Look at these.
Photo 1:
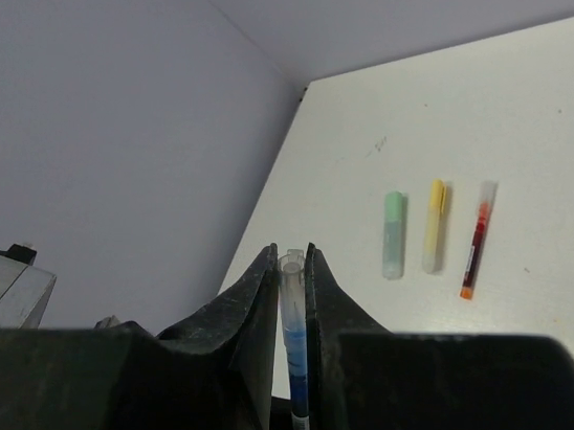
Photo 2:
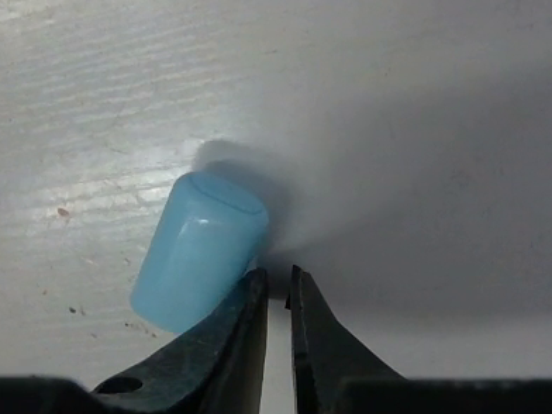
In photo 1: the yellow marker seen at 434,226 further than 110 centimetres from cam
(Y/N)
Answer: N
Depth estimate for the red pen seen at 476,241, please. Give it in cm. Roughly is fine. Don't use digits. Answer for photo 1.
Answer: Forty-five centimetres
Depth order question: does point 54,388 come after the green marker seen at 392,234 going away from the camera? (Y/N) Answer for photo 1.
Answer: N
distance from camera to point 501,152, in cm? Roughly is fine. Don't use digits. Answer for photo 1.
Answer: Forty-eight centimetres
